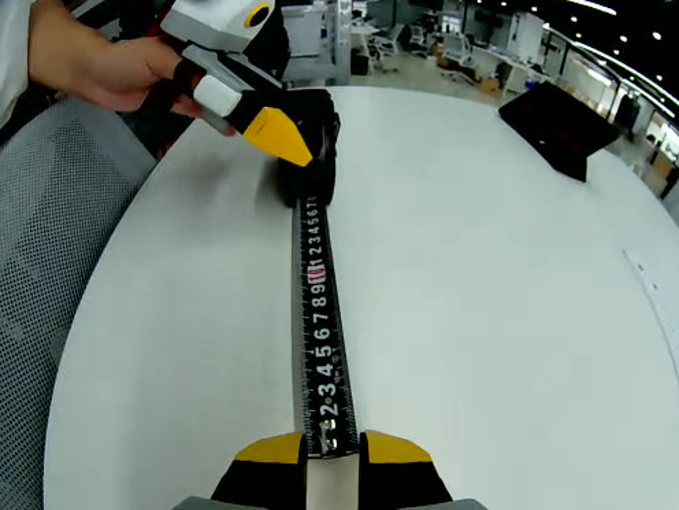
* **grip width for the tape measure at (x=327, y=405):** 1.0 inches
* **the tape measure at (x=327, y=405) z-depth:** 4.9 inches
